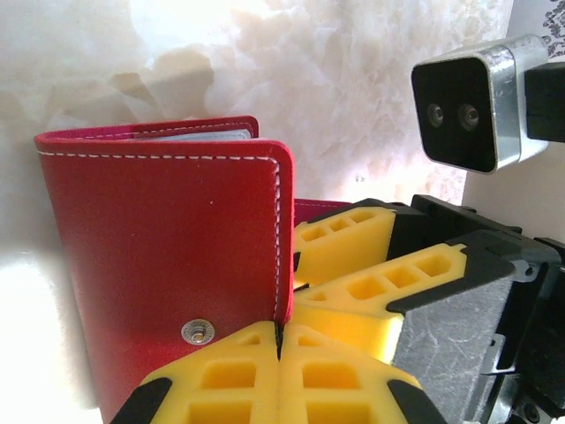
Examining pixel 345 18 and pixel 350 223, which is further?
pixel 345 18

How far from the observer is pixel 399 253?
15.4cm

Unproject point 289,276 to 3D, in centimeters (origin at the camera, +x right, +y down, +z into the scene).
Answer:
(0.3, 1.6, 8.8)

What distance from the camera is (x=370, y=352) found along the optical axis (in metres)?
0.095

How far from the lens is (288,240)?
8.3 cm

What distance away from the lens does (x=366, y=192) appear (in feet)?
0.874

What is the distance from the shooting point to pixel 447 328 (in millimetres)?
97

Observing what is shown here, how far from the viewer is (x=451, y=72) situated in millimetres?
122

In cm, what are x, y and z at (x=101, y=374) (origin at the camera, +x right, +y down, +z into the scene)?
(-5.9, 5.4, 11.6)

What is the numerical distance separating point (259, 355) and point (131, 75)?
0.094 m

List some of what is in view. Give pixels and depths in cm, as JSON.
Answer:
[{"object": "metal snap stud", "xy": [199, 332], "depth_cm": 10.0}]

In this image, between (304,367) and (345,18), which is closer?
(304,367)

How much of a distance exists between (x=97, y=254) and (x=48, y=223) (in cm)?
2.2

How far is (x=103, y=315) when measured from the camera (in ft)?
0.338

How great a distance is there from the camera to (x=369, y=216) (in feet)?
0.507

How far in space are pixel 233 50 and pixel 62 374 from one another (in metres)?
0.135

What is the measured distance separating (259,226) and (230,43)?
91 mm

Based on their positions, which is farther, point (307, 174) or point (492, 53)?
point (307, 174)
